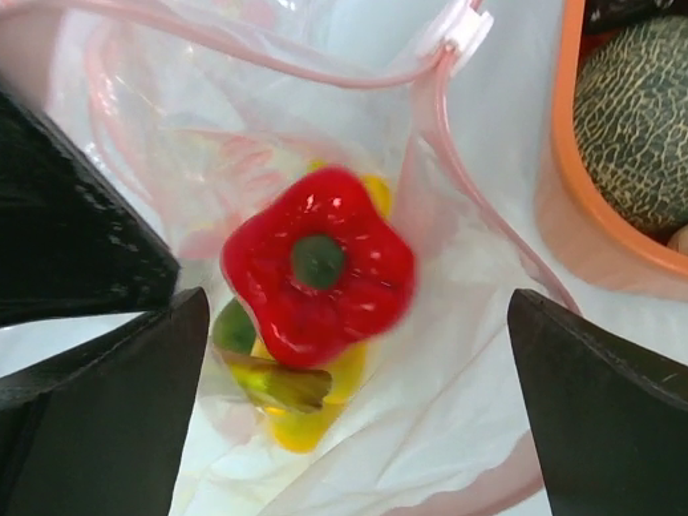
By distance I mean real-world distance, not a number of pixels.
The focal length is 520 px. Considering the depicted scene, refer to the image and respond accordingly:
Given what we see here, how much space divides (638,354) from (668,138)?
0.197 m

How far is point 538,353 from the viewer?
0.126 meters

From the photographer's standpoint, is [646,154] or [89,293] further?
[646,154]

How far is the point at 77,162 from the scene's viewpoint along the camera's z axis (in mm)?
95

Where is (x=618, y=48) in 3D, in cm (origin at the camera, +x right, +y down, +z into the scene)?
(14.2, -10.8, 27.0)

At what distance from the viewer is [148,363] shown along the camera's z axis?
113mm

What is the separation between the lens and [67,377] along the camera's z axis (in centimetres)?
8.3

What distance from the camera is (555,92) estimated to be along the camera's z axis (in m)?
0.252

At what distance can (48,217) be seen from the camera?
9.4 cm

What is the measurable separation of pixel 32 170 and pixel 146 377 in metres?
0.048

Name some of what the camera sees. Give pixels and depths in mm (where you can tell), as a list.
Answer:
- orange tub [566, 92]: 250 mm
- zip-top bag [454, 399]
- red pepper [318, 282]: 227 mm
- melon [670, 120]: 247 mm

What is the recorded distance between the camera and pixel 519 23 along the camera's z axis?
13.88 inches

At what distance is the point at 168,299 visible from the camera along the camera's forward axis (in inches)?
4.75

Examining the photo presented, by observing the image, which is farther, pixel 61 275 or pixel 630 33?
pixel 630 33

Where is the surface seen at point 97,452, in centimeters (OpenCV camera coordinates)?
(-4.5, 3.5, 9.3)

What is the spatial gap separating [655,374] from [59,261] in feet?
0.353

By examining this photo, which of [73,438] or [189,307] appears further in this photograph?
[189,307]

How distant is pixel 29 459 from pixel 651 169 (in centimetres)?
27.3
